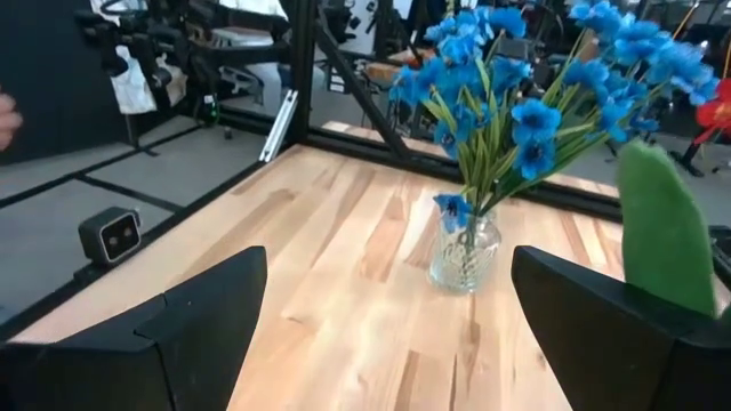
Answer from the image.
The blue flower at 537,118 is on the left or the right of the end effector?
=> Right.
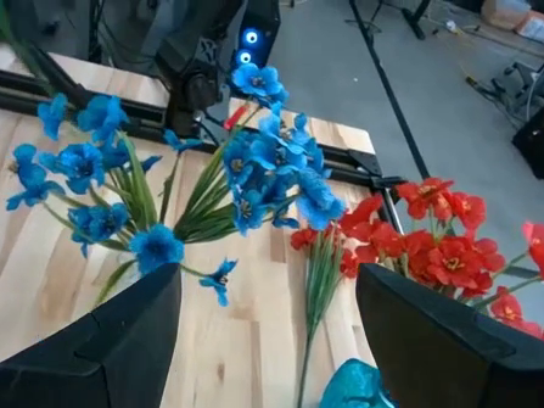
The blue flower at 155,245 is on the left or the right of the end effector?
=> Left.
